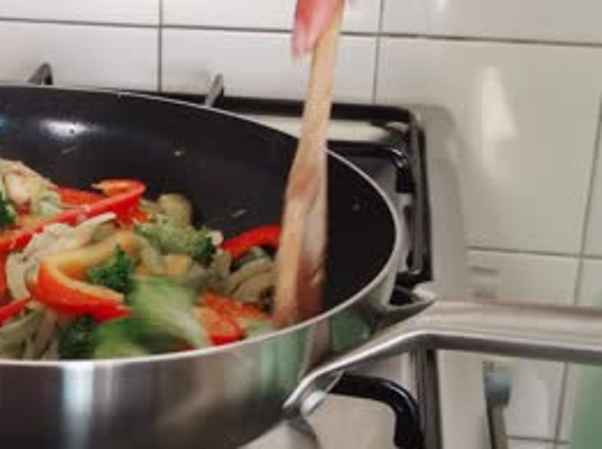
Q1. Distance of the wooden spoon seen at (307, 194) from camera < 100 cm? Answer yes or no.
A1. Yes

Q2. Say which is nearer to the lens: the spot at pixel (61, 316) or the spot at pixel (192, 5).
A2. The spot at pixel (61, 316)

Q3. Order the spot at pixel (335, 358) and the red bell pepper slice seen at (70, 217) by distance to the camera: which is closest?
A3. The spot at pixel (335, 358)

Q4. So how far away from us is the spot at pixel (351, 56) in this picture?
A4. ~99.9 cm

